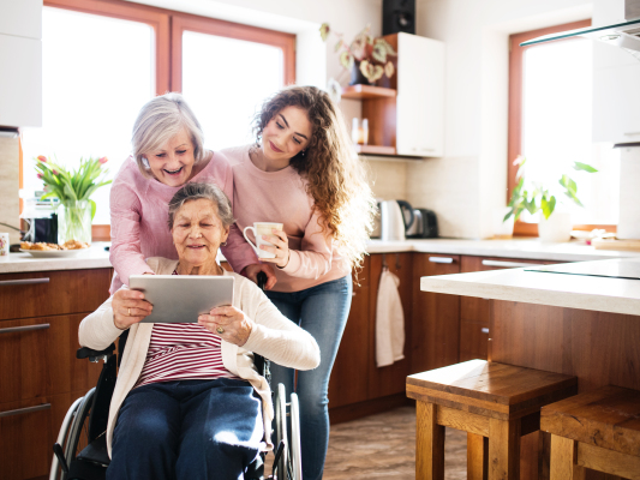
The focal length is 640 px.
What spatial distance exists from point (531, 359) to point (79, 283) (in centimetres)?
166

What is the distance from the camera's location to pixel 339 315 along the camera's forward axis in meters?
2.12

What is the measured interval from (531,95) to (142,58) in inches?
91.0

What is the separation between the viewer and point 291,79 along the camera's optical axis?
3.91 m

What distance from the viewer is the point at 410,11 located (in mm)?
3969

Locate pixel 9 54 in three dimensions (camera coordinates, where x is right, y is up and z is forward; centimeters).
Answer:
(-123, 73, 255)

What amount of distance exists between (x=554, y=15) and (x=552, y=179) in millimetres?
934

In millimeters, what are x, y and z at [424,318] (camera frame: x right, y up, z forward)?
(568, -428, 3504)

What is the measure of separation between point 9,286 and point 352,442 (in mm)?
1663

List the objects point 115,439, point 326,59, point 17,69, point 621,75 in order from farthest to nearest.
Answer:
1. point 326,59
2. point 621,75
3. point 17,69
4. point 115,439

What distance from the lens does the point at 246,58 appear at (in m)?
3.73

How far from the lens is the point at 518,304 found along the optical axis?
192 cm

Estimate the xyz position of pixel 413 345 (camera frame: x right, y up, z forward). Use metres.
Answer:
(0.52, -0.58, 3.56)

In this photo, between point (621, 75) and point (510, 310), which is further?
point (621, 75)

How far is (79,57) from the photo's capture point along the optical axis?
3157mm

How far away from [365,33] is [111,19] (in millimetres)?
1400

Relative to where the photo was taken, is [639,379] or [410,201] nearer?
[639,379]

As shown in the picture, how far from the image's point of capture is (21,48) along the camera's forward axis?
258 centimetres

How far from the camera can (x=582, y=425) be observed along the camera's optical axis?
4.81 ft

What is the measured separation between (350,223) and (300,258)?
0.25 metres

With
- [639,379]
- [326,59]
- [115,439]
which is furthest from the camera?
[326,59]

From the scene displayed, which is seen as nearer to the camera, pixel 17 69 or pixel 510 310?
pixel 510 310

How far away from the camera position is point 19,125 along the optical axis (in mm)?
2618
